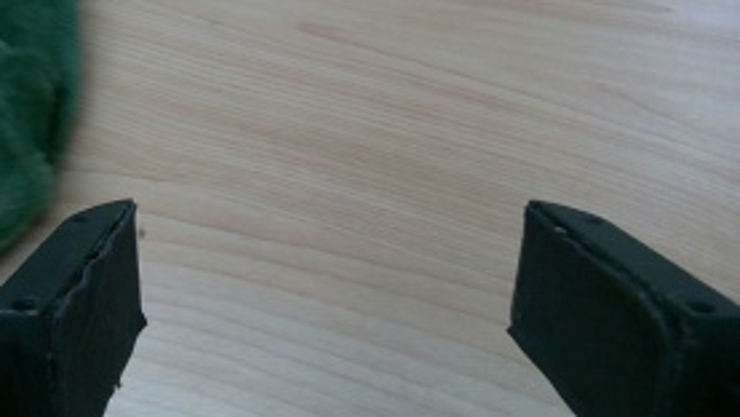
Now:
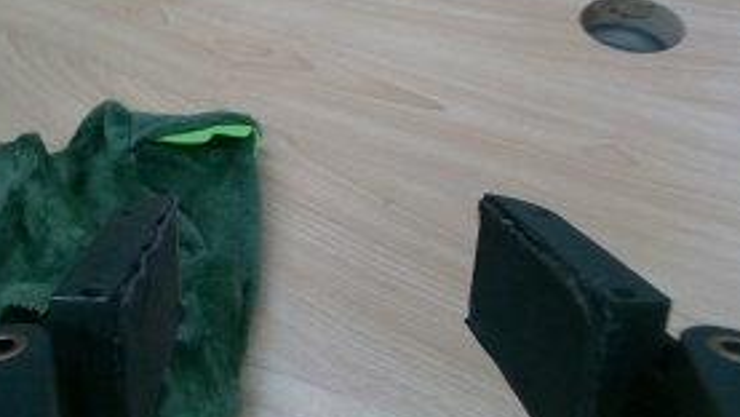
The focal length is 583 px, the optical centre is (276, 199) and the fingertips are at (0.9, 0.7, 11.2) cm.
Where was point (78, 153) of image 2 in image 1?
out of view
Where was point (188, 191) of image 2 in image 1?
out of view
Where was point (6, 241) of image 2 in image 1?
out of view
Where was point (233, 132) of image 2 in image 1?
out of view
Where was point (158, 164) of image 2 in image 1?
out of view
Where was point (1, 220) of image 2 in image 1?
out of view
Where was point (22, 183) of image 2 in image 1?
out of view
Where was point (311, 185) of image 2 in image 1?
[137, 18]
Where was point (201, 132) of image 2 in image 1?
out of view
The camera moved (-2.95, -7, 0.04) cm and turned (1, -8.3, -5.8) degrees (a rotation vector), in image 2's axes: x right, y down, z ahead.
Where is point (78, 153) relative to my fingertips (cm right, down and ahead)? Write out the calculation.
Same point in image 1: out of view, so can't triangulate
Depth ≈ 26.4 cm
Right of the camera = (x − centre x) × depth ÷ focal length = (78 − 276) × 26.4 ÷ 583 = -9.0 cm
Down from the camera = (y − centre y) × depth ÷ focal length = (153 − 199) × 26.4 ÷ 583 = -2.1 cm
Offset = (right, down, depth) − fingertips = (-9.0, -2.1, 26.4) − (0.9, 0.7, 11.2) = (-9.9, -2.8, 15.2) cm
Between the fingers? no
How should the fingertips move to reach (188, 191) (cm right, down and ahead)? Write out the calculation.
Same point in image 1: out of view, so can't triangulate
Depth ≈ 22.4 cm
Right of the camera = (x − centre x) × depth ÷ focal length = (188 − 276) × 22.4 ÷ 583 = -3.4 cm
Down from the camera = (y − centre y) × depth ÷ focal length = (191 − 199) × 22.4 ÷ 583 = -0.3 cm
Offset = (right, down, depth) − fingertips = (-3.4, -0.3, 22.4) − (0.9, 0.7, 11.2) = (-4.3, -1.0, 11.2) cm
Between the fingers? no
